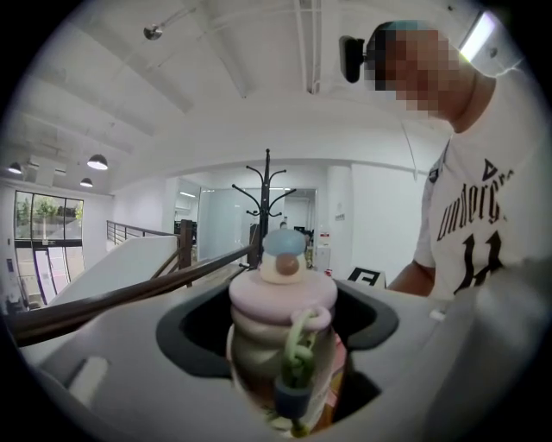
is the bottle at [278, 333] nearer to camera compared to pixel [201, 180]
Yes.
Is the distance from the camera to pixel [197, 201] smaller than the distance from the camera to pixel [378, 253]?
No.
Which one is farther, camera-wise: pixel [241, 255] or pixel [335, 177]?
Pixel [335, 177].
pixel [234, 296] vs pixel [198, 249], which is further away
Pixel [198, 249].
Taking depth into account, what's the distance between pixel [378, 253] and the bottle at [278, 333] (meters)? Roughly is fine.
1.9 m.
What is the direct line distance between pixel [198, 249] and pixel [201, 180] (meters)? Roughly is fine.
2.1 m.
